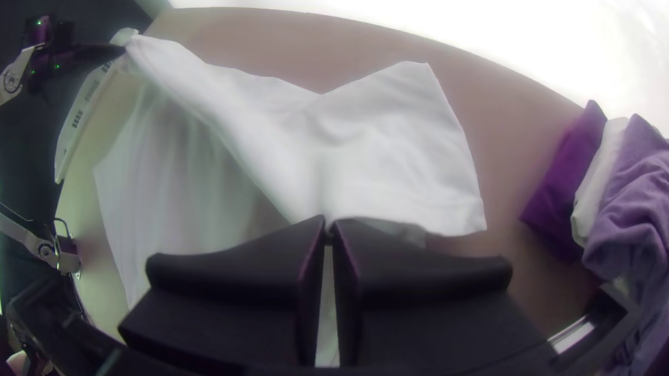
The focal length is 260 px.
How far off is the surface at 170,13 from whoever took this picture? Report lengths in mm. It's about 469 millimetres away.
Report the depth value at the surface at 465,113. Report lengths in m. It's 0.244 metres away.
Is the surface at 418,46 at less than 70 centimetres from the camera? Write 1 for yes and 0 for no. 1
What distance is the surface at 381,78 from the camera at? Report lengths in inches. Roughly 9.2 inches from the viewpoint.
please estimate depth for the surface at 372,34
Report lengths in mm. The camera is 294 millimetres from the surface at 372,34.
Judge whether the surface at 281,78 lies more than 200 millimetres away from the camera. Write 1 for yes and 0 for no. 1
